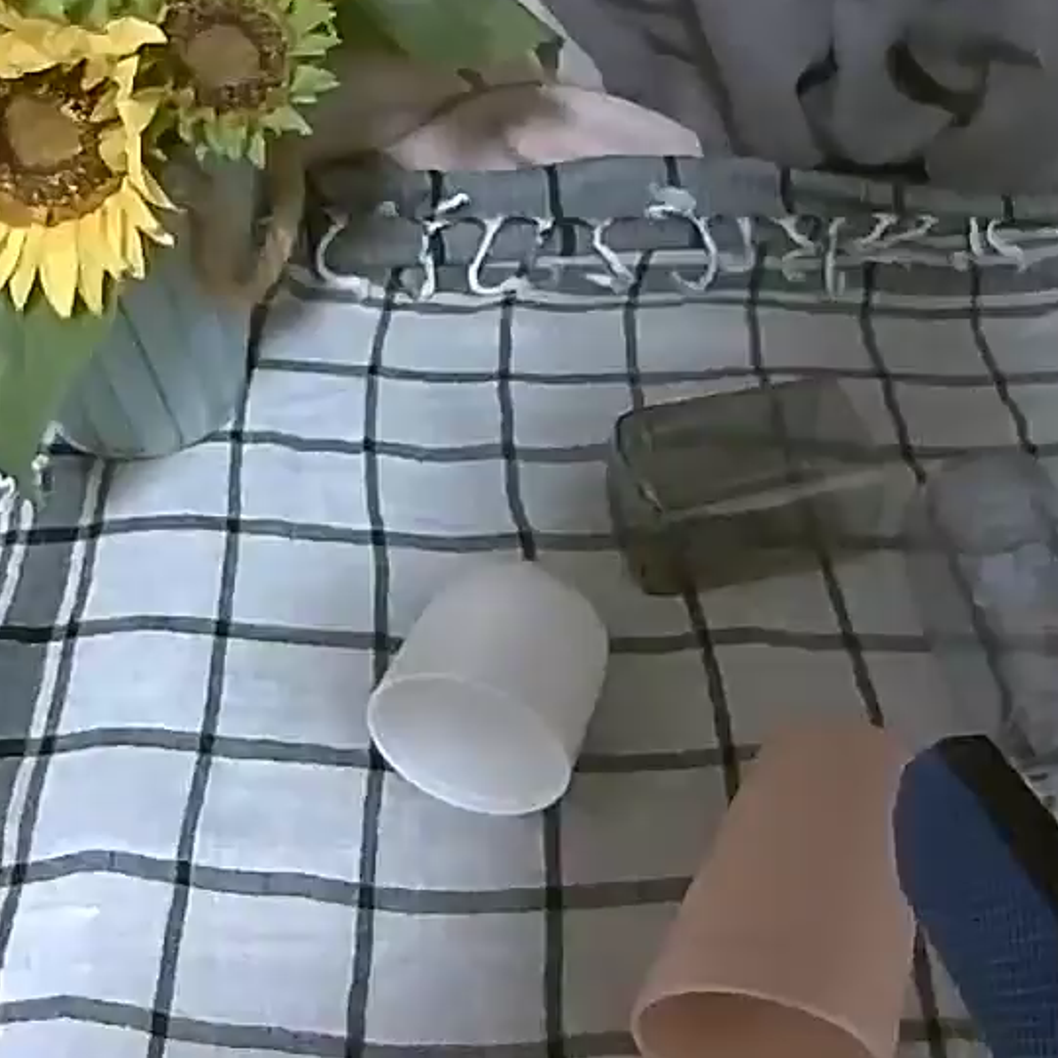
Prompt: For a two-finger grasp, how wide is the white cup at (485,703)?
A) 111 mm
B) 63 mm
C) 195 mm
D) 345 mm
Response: B

